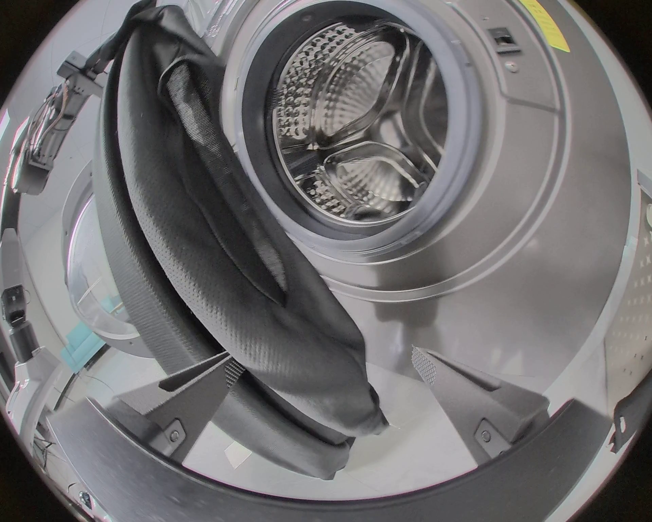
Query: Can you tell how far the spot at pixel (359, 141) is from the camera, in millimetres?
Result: Somewhere near 408 millimetres.
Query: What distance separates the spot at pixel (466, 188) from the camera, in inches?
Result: The depth is 4.3 inches.
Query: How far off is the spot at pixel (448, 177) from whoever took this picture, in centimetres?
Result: 11.4 centimetres or so.
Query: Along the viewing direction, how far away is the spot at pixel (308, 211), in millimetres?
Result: Depth: 319 millimetres.
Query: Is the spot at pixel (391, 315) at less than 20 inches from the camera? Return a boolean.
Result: true
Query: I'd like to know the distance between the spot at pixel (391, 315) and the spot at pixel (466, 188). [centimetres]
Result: About 18.8 centimetres apart.
